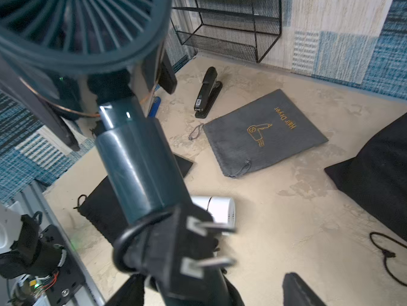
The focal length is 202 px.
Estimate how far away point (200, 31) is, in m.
0.78
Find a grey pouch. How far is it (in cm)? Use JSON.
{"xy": [263, 133], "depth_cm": 52.6}
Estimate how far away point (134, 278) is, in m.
0.09
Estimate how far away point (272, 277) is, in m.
0.35
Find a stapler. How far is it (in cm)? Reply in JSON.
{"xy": [206, 93], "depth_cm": 61.3}
